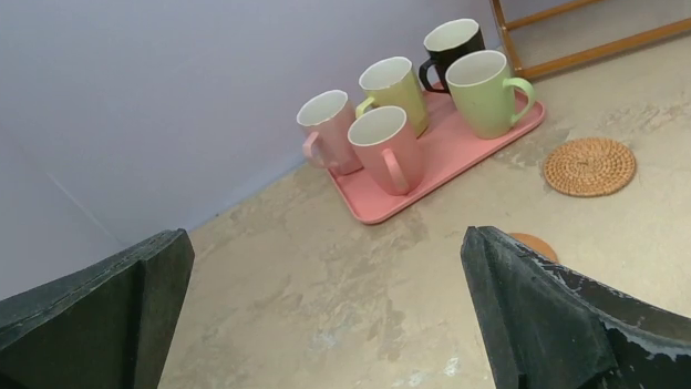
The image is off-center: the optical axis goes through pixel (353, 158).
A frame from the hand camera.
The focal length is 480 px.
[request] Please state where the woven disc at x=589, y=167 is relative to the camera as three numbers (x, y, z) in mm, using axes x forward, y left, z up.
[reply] (555, -277, -11)
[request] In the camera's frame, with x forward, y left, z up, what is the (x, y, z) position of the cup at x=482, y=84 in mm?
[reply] (599, -162, 93)
